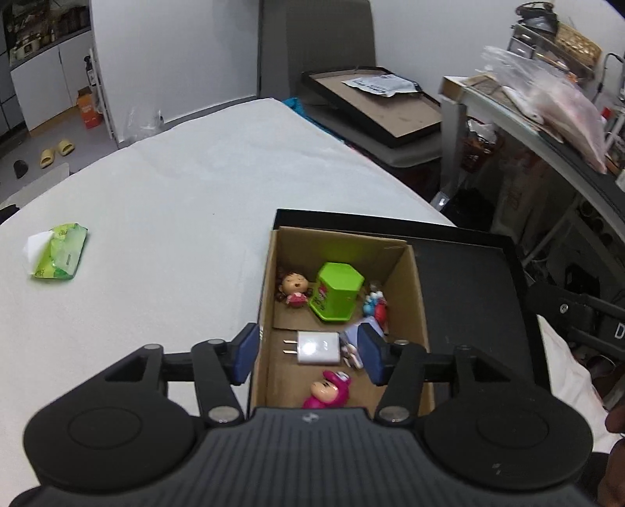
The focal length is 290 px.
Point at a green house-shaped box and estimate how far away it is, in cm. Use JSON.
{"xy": [339, 282], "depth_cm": 29.7}
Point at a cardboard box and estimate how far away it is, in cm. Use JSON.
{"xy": [281, 382], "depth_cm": 28.3}
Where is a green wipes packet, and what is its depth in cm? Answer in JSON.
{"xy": [59, 247], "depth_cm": 31.5}
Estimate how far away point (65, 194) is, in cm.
43.9
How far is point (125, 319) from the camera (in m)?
0.31
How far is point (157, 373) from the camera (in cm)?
7.4
